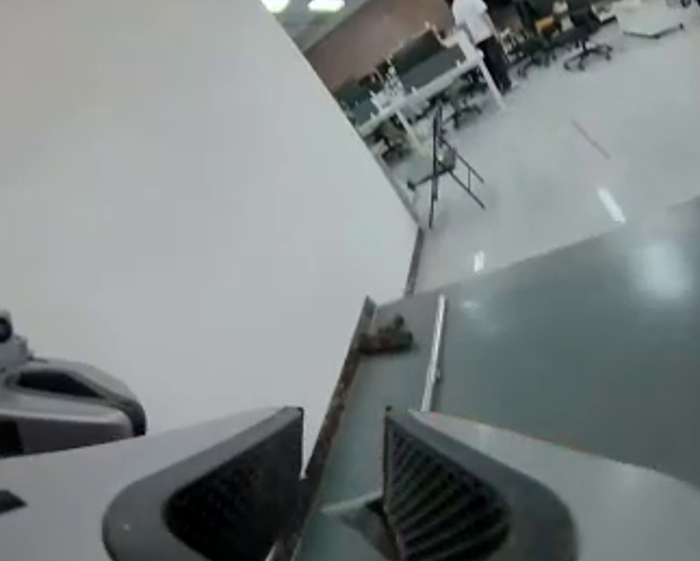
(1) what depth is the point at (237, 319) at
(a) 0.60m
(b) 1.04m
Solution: b
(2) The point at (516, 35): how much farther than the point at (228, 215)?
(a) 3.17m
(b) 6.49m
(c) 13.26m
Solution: a
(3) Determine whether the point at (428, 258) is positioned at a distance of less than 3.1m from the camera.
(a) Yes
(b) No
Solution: a
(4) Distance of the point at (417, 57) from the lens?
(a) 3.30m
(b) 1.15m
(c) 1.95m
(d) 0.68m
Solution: a
